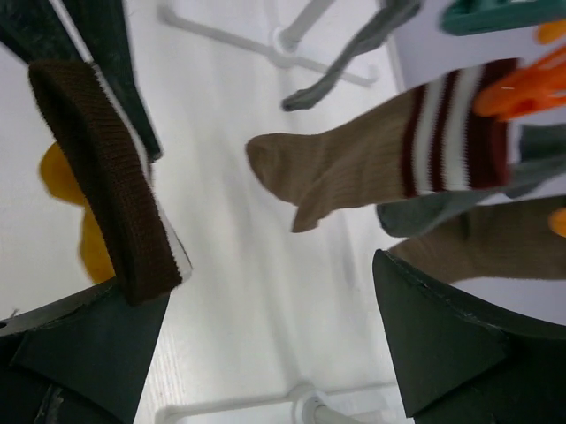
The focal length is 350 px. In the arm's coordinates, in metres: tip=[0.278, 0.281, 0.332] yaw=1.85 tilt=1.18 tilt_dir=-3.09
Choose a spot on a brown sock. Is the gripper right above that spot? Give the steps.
Brown sock: at (506, 240)
Going straight down, the gripper lands at: (154, 287)
Error right in the image ≈ 0.270 m
Error up in the image ≈ 0.036 m
Image right, in the arm's axes = (cos(yaw), sin(yaw)) = (cos(1.85), sin(1.85)) = (-0.276, 0.961)
Image up, in the arm's axes = (-sin(yaw), cos(yaw)) = (-0.961, -0.276)
Move = error right × image right + error up × image up = 0.270 × (-0.276, 0.961) + 0.036 × (-0.961, -0.276) = (-0.109, 0.250) m
Goal = tip + move = (0.278, 0.281) + (-0.109, 0.250) = (0.169, 0.531) m
Length of the move = √((-0.109)² + 0.250²) = 0.273 m
Lined up (within 0.02 m)? 0.273 ≥ 0.02, so no
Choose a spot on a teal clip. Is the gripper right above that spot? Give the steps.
Teal clip: at (469, 17)
Going straight down, the gripper lands at: (154, 287)
Error right in the image ≈ 0.067 m
Error up in the image ≈ 0.104 m
Image right, in the arm's axes = (cos(yaw), sin(yaw)) = (cos(1.85), sin(1.85)) = (-0.276, 0.961)
Image up, in the arm's axes = (-sin(yaw), cos(yaw)) = (-0.961, -0.276)
Move = error right × image right + error up × image up = 0.067 × (-0.276, 0.961) + 0.104 × (-0.961, -0.276) = (-0.118, 0.036) m
Goal = tip + move = (0.278, 0.281) + (-0.118, 0.036) = (0.160, 0.317) m
Length of the move = √((-0.118)² + 0.036²) = 0.123 m
Lined up (within 0.02 m)? 0.123 ≥ 0.02, so no
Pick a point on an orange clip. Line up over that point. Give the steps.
Orange clip: at (531, 90)
Going straight down, the gripper lands at: (154, 287)
Error right in the image ≈ 0.089 m
Error up in the image ≈ 0.069 m
Image right, in the arm's axes = (cos(yaw), sin(yaw)) = (cos(1.85), sin(1.85)) = (-0.276, 0.961)
Image up, in the arm's axes = (-sin(yaw), cos(yaw)) = (-0.961, -0.276)
Move = error right × image right + error up × image up = 0.089 × (-0.276, 0.961) + 0.069 × (-0.961, -0.276) = (-0.091, 0.066) m
Goal = tip + move = (0.278, 0.281) + (-0.091, 0.066) = (0.187, 0.347) m
Length of the move = √((-0.091)² + 0.066²) = 0.112 m
Lined up before the move (within 0.02 m)? 0.112 ≥ 0.02, so no
